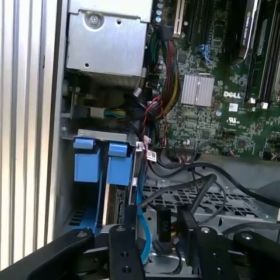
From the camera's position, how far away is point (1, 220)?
1.179 ft

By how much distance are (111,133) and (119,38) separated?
3.10 inches

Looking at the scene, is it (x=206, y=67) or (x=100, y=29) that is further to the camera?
(x=206, y=67)

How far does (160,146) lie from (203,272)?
0.881ft

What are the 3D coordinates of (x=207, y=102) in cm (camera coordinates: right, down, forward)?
(9.9, -5.4, 33.7)

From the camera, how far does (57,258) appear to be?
0.093 metres

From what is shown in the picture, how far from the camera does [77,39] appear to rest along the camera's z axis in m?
0.184

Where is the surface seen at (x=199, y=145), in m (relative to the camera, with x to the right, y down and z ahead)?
(0.090, 0.008, 0.351)

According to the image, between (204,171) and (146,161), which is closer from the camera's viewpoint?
(146,161)

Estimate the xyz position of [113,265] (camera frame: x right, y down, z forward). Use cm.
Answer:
(-1.0, 4.6, 8.4)

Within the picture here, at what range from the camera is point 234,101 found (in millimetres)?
344

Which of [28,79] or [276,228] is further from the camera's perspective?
[28,79]

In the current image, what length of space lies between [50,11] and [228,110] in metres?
0.297

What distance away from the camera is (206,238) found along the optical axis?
107 mm

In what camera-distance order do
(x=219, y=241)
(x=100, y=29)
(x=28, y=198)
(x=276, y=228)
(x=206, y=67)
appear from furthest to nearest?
(x=28, y=198) > (x=206, y=67) > (x=276, y=228) > (x=100, y=29) > (x=219, y=241)

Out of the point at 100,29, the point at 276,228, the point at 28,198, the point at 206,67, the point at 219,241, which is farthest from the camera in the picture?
the point at 28,198

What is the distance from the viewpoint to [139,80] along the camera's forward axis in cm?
21.3

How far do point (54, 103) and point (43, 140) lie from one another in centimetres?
18.2

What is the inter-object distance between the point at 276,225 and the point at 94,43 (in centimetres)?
25.9

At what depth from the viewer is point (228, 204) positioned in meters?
0.320

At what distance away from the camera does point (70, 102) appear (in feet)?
0.712

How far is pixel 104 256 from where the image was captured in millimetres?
106

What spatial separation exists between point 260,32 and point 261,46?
0.064 feet
